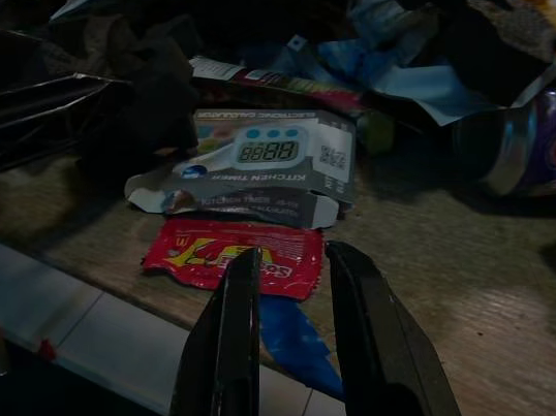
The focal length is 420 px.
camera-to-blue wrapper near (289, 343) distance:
6.2 inches
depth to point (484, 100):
7.2 inches
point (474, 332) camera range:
6.3 inches
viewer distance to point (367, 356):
2.9 inches
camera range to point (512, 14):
6.5 inches
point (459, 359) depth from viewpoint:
6.1 inches
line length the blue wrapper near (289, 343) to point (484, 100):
5.1 inches
